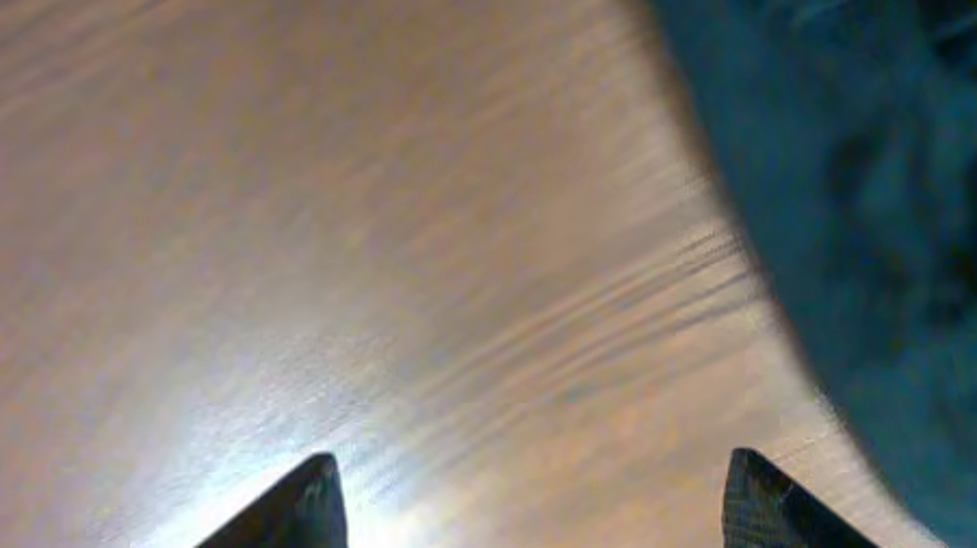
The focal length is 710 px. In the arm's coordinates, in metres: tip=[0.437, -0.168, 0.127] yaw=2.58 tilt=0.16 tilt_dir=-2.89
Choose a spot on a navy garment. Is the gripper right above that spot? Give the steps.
Navy garment: at (943, 9)
Spot straight below the gripper: (489, 206)
Offset right in the image ≈ 0.138 m
Offset up in the image ≈ 0.061 m
Image right, in the arm's axes = (cos(yaw), sin(yaw)) = (cos(2.58), sin(2.58)) = (-0.846, 0.533)
Image up, in the arm's axes = (-sin(yaw), cos(yaw)) = (-0.533, -0.846)
Move = offset right × image right + offset up × image up = 0.138 × (-0.846, 0.533) + 0.061 × (-0.533, -0.846) = (-0.149, 0.022) m
New position = tip + move = (0.437, -0.168) + (-0.149, 0.022) = (0.288, -0.146) m
Distance to move = √((-0.149)² + 0.022²) = 0.151 m
Lined up (within 0.02 m)? 0.151 ≥ 0.02, so no
